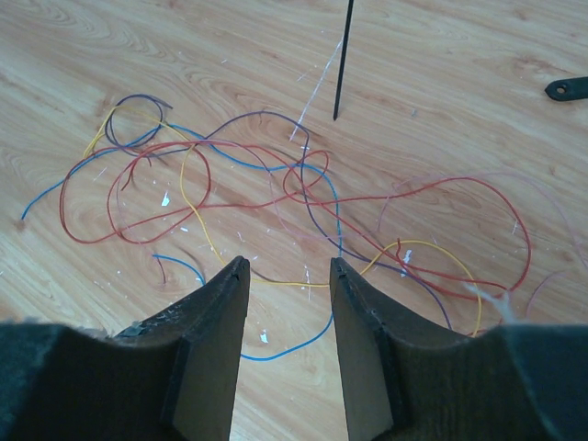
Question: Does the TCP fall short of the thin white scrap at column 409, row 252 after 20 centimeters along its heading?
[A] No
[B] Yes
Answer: [A] No

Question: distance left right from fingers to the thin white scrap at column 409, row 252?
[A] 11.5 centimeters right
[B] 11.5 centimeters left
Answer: [A] 11.5 centimeters right

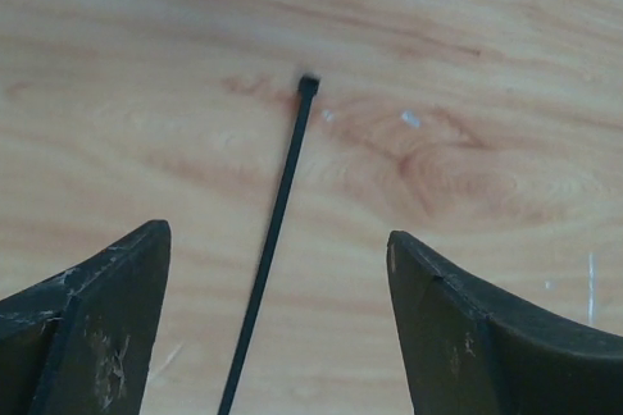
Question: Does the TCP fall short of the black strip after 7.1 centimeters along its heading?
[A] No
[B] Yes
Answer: [B] Yes

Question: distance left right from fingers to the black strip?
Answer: 1.2 centimeters right

